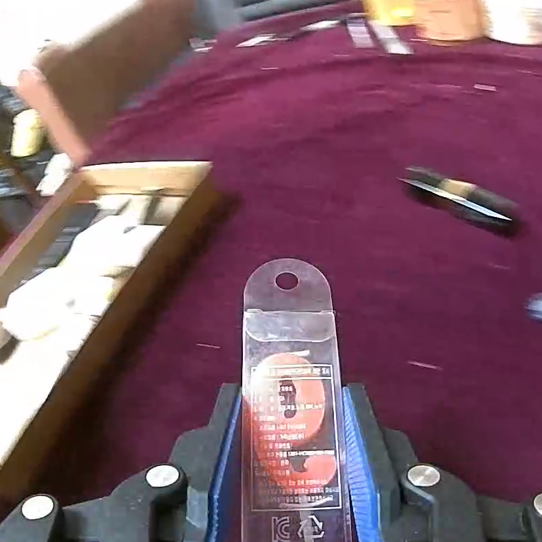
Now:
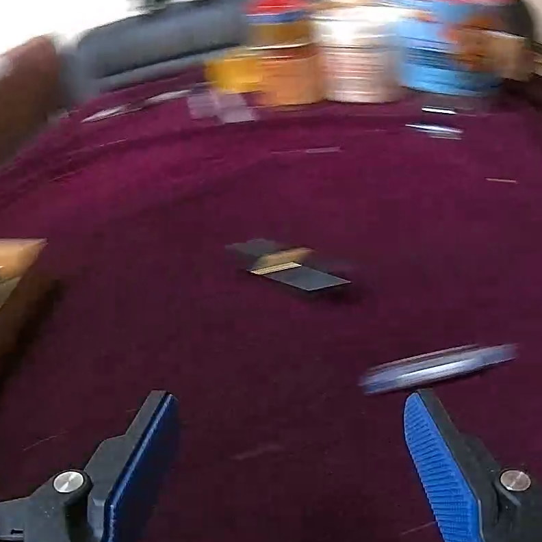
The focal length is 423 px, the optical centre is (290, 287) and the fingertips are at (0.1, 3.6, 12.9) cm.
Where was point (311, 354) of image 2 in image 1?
[479, 280]
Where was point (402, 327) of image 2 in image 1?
out of view
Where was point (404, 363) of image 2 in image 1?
out of view
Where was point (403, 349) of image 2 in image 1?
out of view
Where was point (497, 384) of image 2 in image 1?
out of view
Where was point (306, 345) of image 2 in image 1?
[474, 272]
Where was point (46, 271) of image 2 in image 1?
[212, 190]
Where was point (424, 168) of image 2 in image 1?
out of view
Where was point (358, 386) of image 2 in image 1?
[523, 314]
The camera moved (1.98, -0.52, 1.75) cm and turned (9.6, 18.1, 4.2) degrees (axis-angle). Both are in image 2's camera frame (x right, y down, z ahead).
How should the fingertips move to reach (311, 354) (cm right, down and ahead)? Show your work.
In image 1: (479, 280)
Lens distortion: too large to triangulate
Depth by eye ≈ 21.6 cm
Right of the camera = (x − centre x) × depth ÷ focal length = (311 − 290) × 21.6 ÷ 423 = 1.1 cm
Down from the camera = (y − centre y) × depth ÷ focal length = (354 − 287) × 21.6 ÷ 423 = 3.4 cm
Offset = (right, down, depth) − fingertips = (1.1, 3.4, 21.6) − (0.1, 3.6, 12.9) = (1.0, -0.2, 8.7) cm
Would the fingertips close on that exact spot? no
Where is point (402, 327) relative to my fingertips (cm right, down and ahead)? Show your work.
In image 1: out of view, so can't triangulate
Depth by eye ≈ 21.8 cm
Right of the camera = (x − centre x) × depth ÷ focal length = (402 − 290) × 21.8 ÷ 423 = 5.8 cm
Down from the camera = (y − centre y) × depth ÷ focal length = (327 − 287) × 21.8 ÷ 423 = 2.1 cm
Offset = (right, down, depth) − fingertips = (5.8, 2.1, 21.8) − (0.1, 3.6, 12.9) = (5.7, -1.5, 8.9) cm
Would the fingertips close on that exact spot? no
